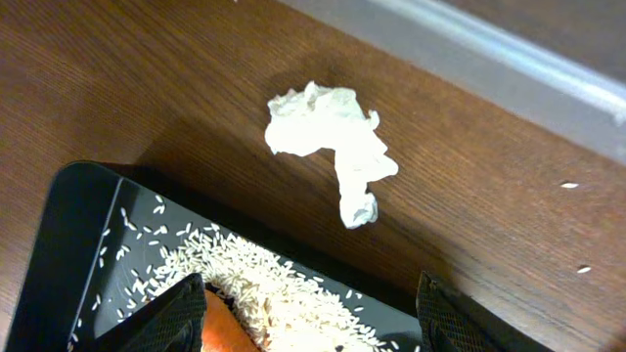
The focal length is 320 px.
[request] how far in front of the tool tip is the crumpled white tissue at x=328, y=137, along the approach
In cm, please.
[reply] 9.6
[request] how much up/down does the arm need to go, in the gripper's own frame, to face the crumpled white tissue at x=328, y=137 straight on
In cm, please.
[reply] up by 1.4
